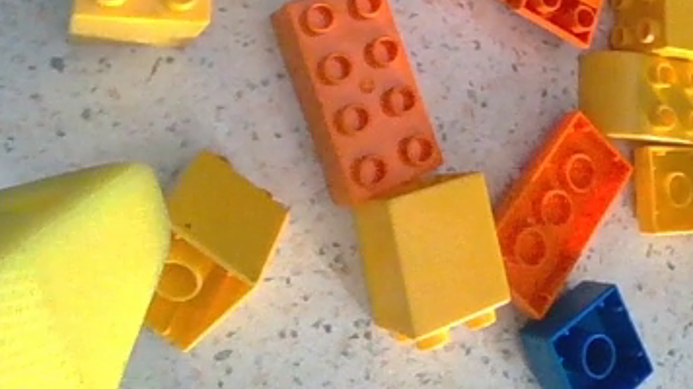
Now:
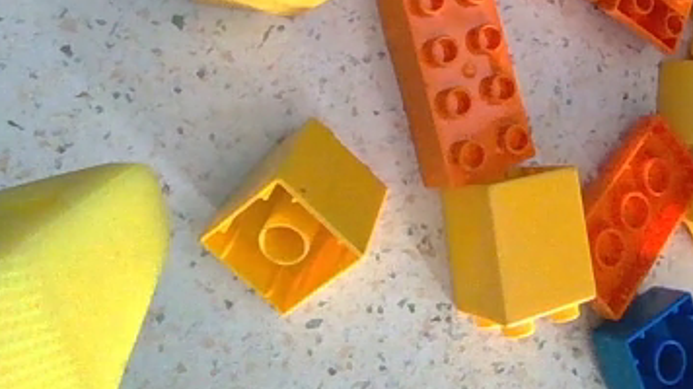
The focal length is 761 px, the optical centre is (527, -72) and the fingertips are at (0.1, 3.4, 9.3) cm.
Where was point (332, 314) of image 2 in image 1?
[242, 344]
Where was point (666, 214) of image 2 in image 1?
[590, 209]
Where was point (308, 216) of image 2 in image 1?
[195, 251]
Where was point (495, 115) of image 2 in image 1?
[396, 128]
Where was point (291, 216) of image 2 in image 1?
[179, 252]
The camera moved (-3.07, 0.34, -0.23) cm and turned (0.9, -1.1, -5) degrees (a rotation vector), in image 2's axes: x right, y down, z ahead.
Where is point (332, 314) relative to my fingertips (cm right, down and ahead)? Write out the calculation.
Same point in image 1: (242, 344)
Lens distortion: small
Corrected for the turn = (242, 344) rotated by (-0.9, 1.1, 5) degrees = (221, 331)
Shift in x = 221 - 332 = -111 px
Pixels from centre = 221 - 527 = -306 px
Depth = (focal length × move right - pixels from centre × move ahead) / shift = (761 × (-3.07) - (-306) × (-0.23)) / (-111) = (-2336.27 - 70.38) / (-111) = -2406.65 / (-111) = 21.7 cm
Right of the camera = (x - centre x) × depth / focal length = (332 - 527) × 21.7 / 761 = -5.6 cm
Down from the camera = (y - centre y) × depth / focal length = (314 - (-72)) × 21.7 / 761 = 11.0 cm
From the fingertips = (right, down, depth) - fingertips = (-5.6, 11.0, 21.7) - (0.1, 3.4, 9.3) = (-5.7, 7.6, 12.4) cm
Would closing now pinch that exact spot? no
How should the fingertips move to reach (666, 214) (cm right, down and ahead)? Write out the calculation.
Same point in image 1: (590, 209)
Lens distortion: small
Corrected for the turn = (590, 209) rotated by (-0.9, 1.1, 5) degrees = (580, 228)
Shift in x = 580 - 666 = -86 px
Pixels from centre = 580 - 527 = 53 px
Depth = (focal length × move right - pixels from centre × move ahead) / shift = (761 × (-3.07) - 53 × (-0.23)) / (-86) = (-2336.27 - (-12.19)) / (-86) = -2324.08 / (-86) = 27.0 cm
Right of the camera = (x - centre x) × depth / focal length = (666 - 527) × 27.0 / 761 = 4.9 cm
Down from the camera = (y - centre y) × depth / focal length = (214 - (-72)) × 27.0 / 761 = 10.1 cm
From the fingertips = (right, down, depth) - fingertips = (4.9, 10.1, 27.0) - (0.1, 3.4, 9.3) = (4.8, 6.7, 17.7) cm
Would closing now pinch that exact spot? no
